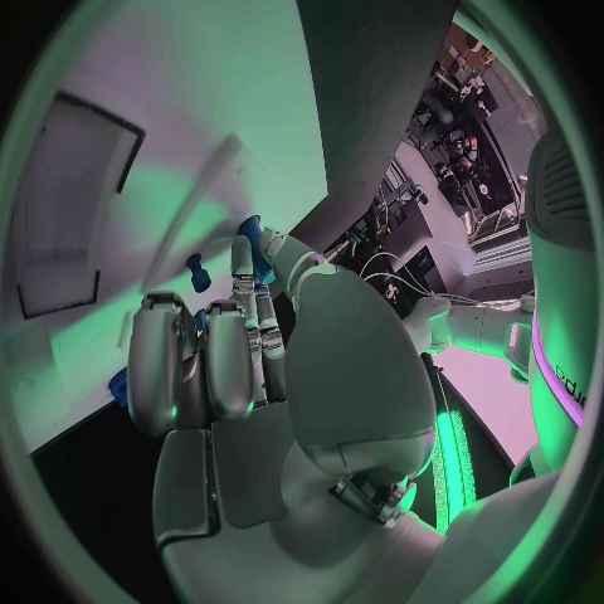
the surface at column 354, row 173 depth value: 224 millimeters
the surface at column 318, row 175 z-depth: 163 millimeters
camera depth of the surface at column 186, row 193: 72 millimeters
the surface at column 373, row 227 z distance from camera: 678 millimeters
measured depth of the surface at column 208, row 298: 193 millimeters
the surface at column 218, row 282 depth from viewpoint: 184 millimeters
